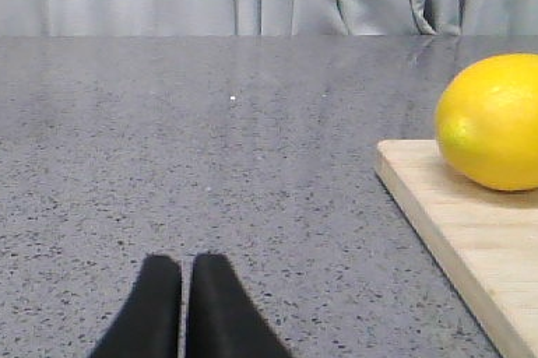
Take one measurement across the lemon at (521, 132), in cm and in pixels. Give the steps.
True size: about 6.5 cm
Edge pixels: (521, 53), (521, 190)
Apparent size = 190 - 53 = 137 px
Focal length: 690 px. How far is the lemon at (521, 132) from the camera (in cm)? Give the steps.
Depth = focal length * true size / apparent size = 690 * 6.5 / 137 = 32.7 cm
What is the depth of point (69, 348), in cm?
25.4
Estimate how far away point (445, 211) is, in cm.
31.5
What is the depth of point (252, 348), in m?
0.084
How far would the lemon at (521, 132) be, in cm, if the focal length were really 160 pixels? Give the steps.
Depth = focal length * true size / apparent size = 160 * 6.5 / 137 = 7.6 cm
